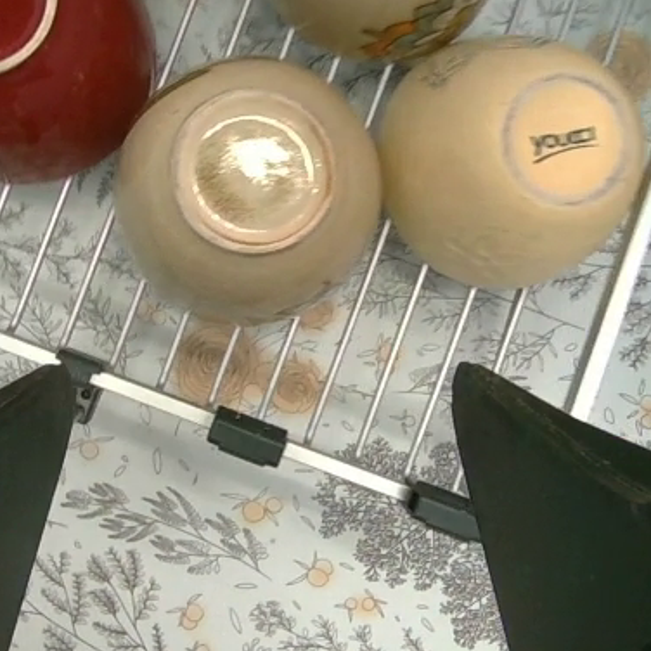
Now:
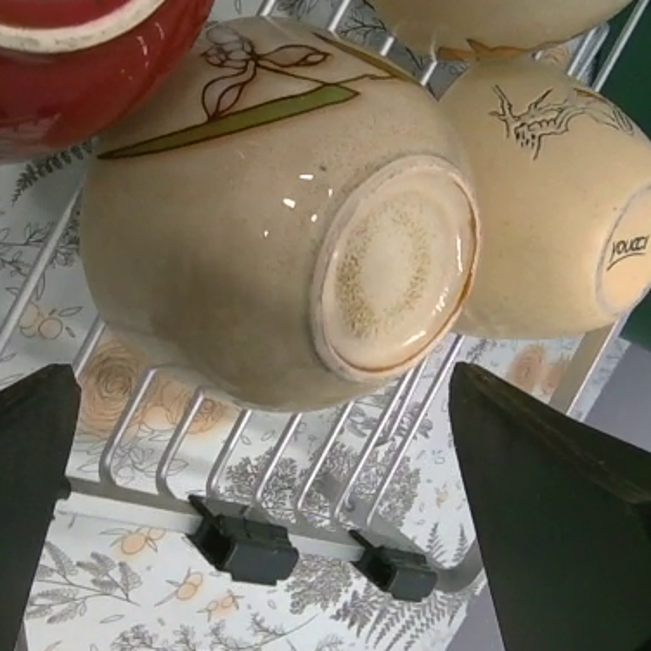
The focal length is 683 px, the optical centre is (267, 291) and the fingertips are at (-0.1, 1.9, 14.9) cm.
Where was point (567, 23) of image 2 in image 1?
out of view
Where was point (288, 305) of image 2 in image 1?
[163, 197]
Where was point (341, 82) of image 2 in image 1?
[203, 68]
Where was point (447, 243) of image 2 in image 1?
[296, 147]
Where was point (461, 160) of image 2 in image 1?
[300, 92]
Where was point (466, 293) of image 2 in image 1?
[332, 184]
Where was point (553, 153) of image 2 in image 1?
[454, 84]
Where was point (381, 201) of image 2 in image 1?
[216, 122]
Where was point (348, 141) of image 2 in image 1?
[193, 93]
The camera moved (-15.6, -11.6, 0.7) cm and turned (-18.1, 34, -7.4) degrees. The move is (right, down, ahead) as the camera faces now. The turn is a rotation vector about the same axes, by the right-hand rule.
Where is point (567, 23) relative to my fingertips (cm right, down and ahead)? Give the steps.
Same point in image 1: out of view, so can't triangulate
Estimated depth ≈ 20.0 cm
Right of the camera ≈ 8.9 cm
Down from the camera ≈ -8.0 cm
Offset = (right, down, depth) − fingertips = (8.9, -8.0, 20.0) − (-0.1, 1.9, 14.9) = (9.0, -9.9, 5.1) cm
Between the fingers? no
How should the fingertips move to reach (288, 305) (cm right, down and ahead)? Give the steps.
Same point in image 1: (163, 197)
Lens distortion: small
Corrected for the turn = (163, 197) rotated by (18.1, -34, 7.4) degrees = (-379, -187)
Disparity in x = -379 − 288 = -667 px
Pixels from centre = -379 − 267 = -646 px
Depth = (focal length × move right − pixels from centre × move ahead) / disparity = (683 × (-15.6) − (-646) × 0.7) / (-667) = (-10654.8 − (-452.2)) / (-667) = -10202.6 / (-667) = 15.3 cm
Right of the camera = (x − centre x) × depth / focal length = (288 − 267) × 15.3 / 683 = 0.5 cm
Down from the camera = (y − centre y) × depth / focal length = (305 − 291) × 15.3 / 683 = 0.3 cm
Offset = (right, down, depth) − fingertips = (0.5, 0.3, 15.3) − (-0.1, 1.9, 14.9) = (0.6, -1.6, 0.4) cm
Between the fingers? maybe
